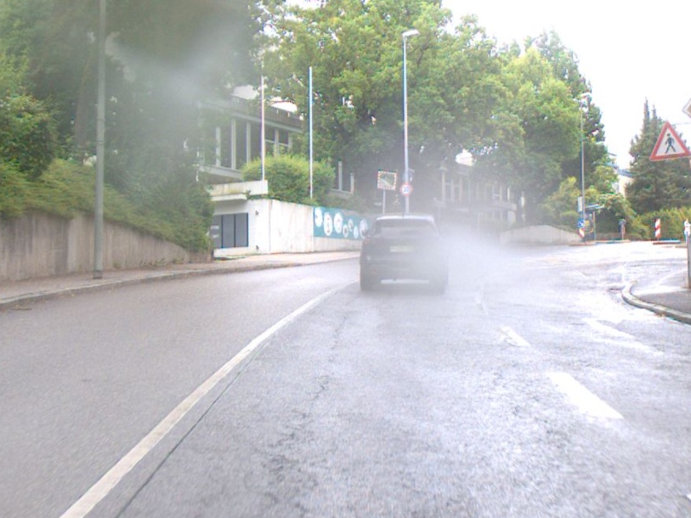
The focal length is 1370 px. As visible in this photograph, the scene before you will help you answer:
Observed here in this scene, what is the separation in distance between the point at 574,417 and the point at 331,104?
63.1 m

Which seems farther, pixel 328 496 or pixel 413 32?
pixel 413 32

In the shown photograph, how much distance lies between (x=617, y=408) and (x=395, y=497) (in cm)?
411

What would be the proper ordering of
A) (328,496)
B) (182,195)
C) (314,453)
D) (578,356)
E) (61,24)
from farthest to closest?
(182,195), (61,24), (578,356), (314,453), (328,496)

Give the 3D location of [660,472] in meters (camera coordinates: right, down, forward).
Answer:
(1.95, 1.26, 8.45)

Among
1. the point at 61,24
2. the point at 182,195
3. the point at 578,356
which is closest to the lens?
the point at 578,356

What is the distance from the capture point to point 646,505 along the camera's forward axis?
7.43 m

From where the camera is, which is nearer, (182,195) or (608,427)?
(608,427)

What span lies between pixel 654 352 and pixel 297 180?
165 feet

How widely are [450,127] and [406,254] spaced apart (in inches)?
1922

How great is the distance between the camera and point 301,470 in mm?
8525

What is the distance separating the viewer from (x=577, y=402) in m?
11.4

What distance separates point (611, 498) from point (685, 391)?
4.79 meters

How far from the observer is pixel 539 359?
48.9 feet

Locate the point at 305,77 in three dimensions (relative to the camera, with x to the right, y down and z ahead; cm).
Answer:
(-215, -935, 7404)

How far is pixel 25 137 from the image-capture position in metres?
31.2

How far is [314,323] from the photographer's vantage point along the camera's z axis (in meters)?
20.0

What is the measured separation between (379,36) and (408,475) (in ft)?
212

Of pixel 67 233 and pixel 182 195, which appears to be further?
pixel 182 195

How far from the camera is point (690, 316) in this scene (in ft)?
70.3

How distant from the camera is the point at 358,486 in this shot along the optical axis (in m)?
8.01

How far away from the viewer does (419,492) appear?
792 centimetres

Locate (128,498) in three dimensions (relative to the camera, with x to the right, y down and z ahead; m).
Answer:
(-1.17, 1.23, 7.55)
